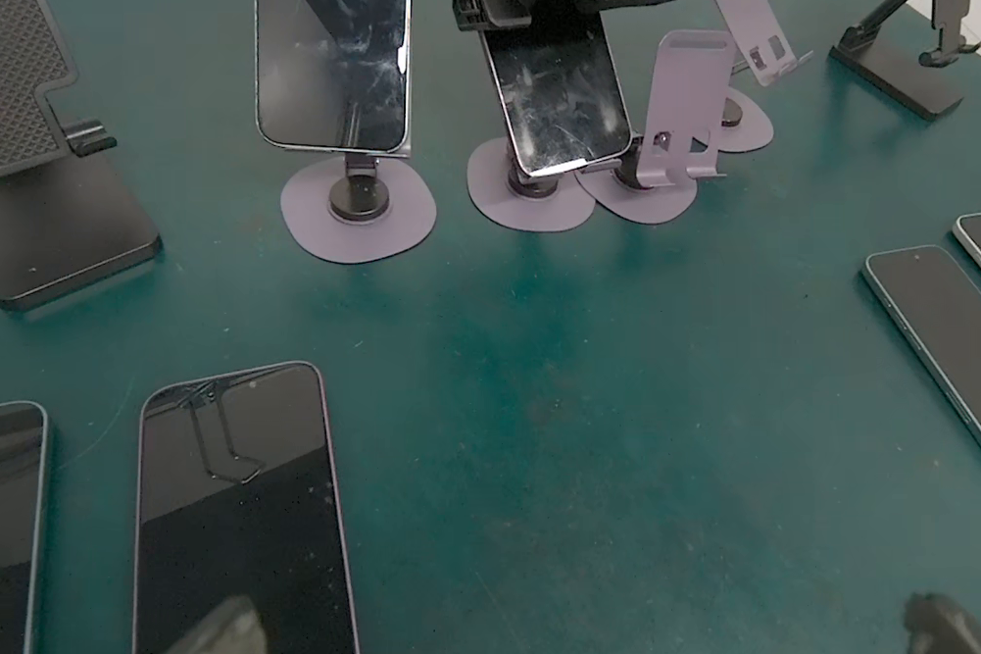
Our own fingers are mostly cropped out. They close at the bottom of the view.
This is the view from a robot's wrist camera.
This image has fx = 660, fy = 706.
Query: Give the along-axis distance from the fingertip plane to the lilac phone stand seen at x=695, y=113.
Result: 33 centimetres
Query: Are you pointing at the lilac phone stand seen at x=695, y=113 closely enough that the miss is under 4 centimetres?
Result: nope
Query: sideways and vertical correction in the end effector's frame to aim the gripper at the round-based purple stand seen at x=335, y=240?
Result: 13 centimetres to the left, 7 centimetres down
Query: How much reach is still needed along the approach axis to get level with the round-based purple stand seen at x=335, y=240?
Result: 27 centimetres
